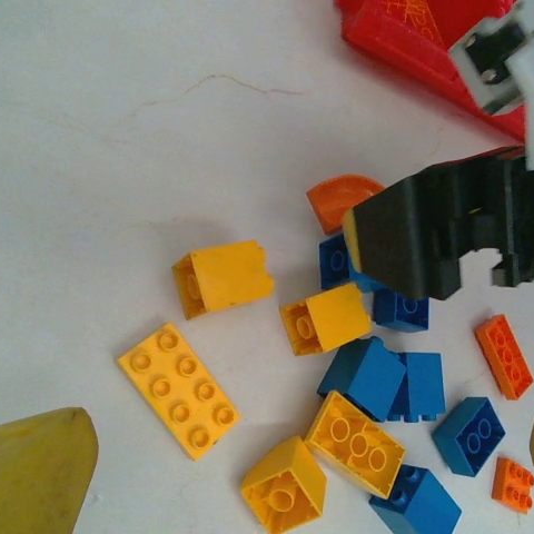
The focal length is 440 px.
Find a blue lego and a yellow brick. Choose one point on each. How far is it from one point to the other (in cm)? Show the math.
Blue lego: pixel (466, 438), depth ≈ 29.9 cm
Yellow brick: pixel (162, 366), depth ≈ 21.5 cm
Difference across the image ≈ 19.4 cm
Depth difference = 29.9 - 21.5 = 8.4 cm
Total distance = sqrt(difference across the image^2 + depth difference^2) = sqrt(19.4^2 + 8.4^2) = 21.1 cm
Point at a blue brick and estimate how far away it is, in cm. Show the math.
Location: (365, 372)
Opposite edges: (333, 359), (398, 388)
Span in pixels = sqrt((398 - 333)^2 + (388 - 359)^2) = 71 px
Physical span ≈ 4.3 cm
Distance from the camera = focal length * physical span / span in pixels = 440 * 4.3 / 71 = 26.6 cm
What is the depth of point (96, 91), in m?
0.239
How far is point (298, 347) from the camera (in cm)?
26.5
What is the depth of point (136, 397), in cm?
21.4
